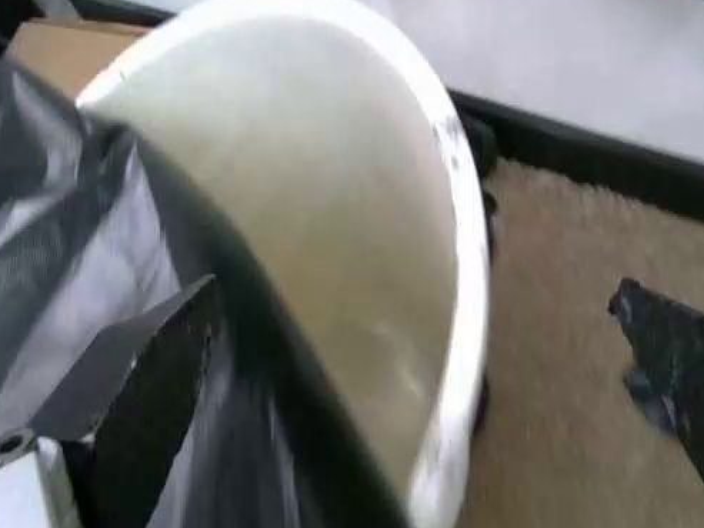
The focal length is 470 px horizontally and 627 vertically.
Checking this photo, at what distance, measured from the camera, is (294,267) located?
1.161 feet

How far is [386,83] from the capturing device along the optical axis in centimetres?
21.8

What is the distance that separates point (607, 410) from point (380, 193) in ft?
0.808

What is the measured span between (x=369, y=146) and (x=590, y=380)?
26.1cm

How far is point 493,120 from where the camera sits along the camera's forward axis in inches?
17.69

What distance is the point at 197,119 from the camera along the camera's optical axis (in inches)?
11.00

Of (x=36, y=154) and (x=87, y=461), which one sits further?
(x=36, y=154)

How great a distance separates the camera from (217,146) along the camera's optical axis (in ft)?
0.954

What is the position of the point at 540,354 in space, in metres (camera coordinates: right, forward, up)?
(0.169, 0.407, -0.061)

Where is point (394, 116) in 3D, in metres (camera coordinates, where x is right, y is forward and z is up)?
(0.021, 0.227, 0.054)

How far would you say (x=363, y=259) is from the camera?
34.0 centimetres

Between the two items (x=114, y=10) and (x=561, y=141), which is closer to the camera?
(x=561, y=141)

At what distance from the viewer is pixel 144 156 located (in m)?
0.208

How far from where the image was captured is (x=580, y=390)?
1.264ft

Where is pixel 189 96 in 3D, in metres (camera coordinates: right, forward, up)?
(-0.094, 0.272, 0.072)

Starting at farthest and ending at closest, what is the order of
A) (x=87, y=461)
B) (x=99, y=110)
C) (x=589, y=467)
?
(x=589, y=467) > (x=99, y=110) > (x=87, y=461)

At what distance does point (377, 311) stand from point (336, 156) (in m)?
0.123

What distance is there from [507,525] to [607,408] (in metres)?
0.111

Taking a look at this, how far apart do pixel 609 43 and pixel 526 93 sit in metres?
0.085

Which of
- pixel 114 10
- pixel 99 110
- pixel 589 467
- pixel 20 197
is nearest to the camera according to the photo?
pixel 20 197

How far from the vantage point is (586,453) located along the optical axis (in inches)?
14.48

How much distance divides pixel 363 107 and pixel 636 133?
0.261 metres
